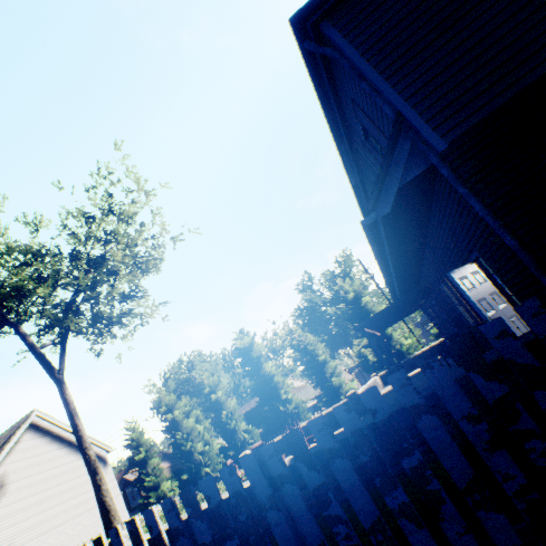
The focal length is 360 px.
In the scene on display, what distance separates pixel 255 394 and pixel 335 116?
2837 cm

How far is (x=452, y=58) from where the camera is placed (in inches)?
227

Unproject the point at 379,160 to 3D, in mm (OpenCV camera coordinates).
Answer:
(2496, -2657, 9038)

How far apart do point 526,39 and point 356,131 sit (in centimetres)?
402

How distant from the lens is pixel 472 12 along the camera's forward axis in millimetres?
5793

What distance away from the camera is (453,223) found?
7099mm

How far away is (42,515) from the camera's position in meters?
20.2

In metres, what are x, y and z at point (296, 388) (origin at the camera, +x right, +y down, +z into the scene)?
(4.54, 23.65, 71.76)

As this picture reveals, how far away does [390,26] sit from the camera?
621cm

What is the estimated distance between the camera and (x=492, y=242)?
5.98 meters

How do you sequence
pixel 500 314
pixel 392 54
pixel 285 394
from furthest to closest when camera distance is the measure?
1. pixel 285 394
2. pixel 500 314
3. pixel 392 54

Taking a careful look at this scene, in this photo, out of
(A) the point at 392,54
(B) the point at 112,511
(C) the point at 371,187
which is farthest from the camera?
(B) the point at 112,511

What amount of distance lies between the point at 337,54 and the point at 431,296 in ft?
40.3

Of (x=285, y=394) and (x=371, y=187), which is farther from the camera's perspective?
(x=285, y=394)

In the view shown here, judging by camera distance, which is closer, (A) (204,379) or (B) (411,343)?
(B) (411,343)

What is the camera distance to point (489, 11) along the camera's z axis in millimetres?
5711

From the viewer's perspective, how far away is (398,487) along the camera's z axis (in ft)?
7.15

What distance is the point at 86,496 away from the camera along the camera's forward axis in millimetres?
23272

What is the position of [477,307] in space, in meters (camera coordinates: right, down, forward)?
(3.74, 0.68, 6.90)

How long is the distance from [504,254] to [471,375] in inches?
176

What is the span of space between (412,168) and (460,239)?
2.32 metres

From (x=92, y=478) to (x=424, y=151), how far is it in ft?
57.5

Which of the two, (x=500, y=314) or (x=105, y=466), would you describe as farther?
(x=105, y=466)
